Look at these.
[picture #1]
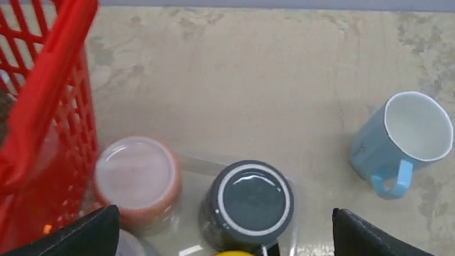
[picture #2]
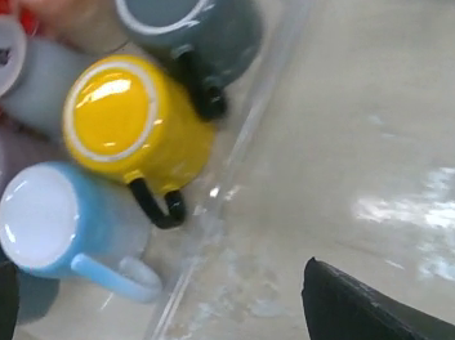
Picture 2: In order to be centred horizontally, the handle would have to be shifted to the right.
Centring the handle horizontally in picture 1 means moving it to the left.
